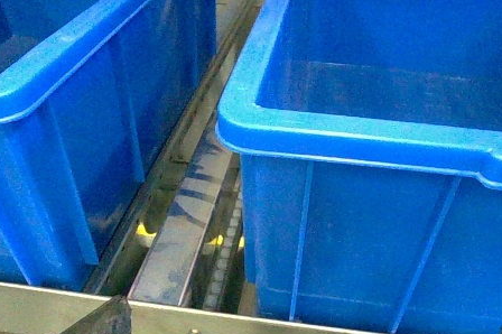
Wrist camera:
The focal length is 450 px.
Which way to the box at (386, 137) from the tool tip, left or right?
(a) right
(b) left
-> (a) right
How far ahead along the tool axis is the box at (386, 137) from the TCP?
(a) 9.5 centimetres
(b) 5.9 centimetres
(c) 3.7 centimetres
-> (a) 9.5 centimetres
